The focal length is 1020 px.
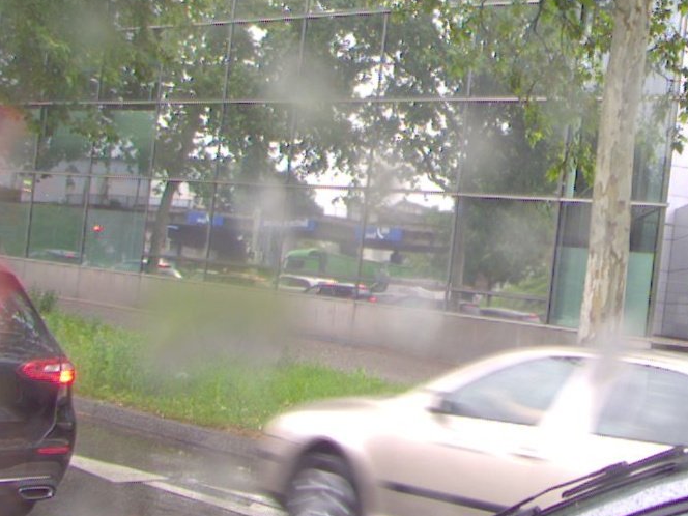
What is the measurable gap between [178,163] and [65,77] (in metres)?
21.4

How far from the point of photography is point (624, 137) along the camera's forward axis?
9528mm

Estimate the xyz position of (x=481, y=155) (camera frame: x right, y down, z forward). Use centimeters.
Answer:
(402, -284, 2949)

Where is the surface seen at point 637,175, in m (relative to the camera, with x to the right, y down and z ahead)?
(2.80, -0.77, 9.50)

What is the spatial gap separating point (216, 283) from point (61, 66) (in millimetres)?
8402

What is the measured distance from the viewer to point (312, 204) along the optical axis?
24.8m

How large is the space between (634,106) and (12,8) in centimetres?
1248

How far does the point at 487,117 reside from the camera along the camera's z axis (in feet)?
105

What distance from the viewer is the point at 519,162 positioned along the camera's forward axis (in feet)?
100

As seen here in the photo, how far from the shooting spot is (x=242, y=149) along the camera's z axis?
3963 centimetres

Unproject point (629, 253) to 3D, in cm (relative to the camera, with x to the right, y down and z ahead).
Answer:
(277, -6, 966)

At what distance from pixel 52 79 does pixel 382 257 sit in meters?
7.72

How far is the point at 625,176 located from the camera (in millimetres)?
9560

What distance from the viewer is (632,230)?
9.68 meters

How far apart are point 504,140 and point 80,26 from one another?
54.2 ft

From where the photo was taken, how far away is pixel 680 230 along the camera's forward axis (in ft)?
133

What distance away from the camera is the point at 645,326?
1874 cm

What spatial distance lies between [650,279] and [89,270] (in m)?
17.1
